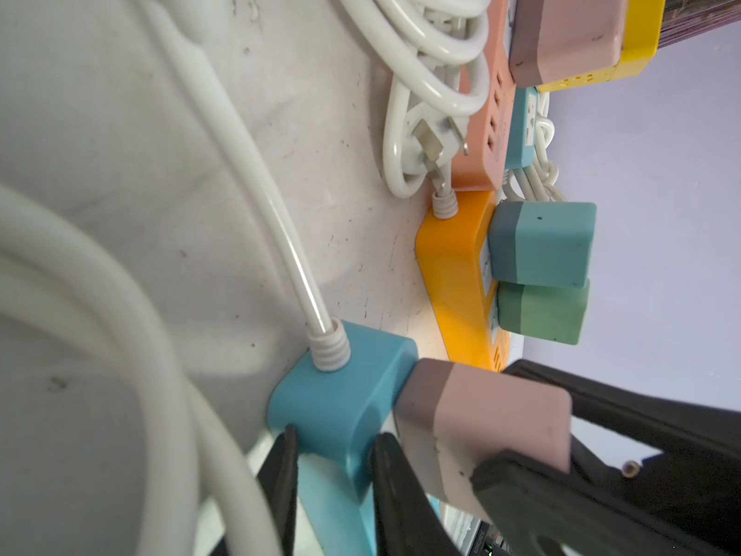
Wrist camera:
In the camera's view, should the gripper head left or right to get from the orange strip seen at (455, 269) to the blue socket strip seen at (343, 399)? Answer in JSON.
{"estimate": "left"}
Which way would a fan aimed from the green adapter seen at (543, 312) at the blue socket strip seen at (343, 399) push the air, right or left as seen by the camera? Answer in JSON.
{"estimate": "left"}
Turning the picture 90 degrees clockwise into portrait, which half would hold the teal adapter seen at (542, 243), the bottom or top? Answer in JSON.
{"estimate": "bottom"}
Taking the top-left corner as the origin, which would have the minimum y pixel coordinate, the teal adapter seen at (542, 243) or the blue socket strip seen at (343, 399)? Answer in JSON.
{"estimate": "the teal adapter"}
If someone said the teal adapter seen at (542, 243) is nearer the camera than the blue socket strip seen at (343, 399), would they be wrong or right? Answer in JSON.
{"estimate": "wrong"}
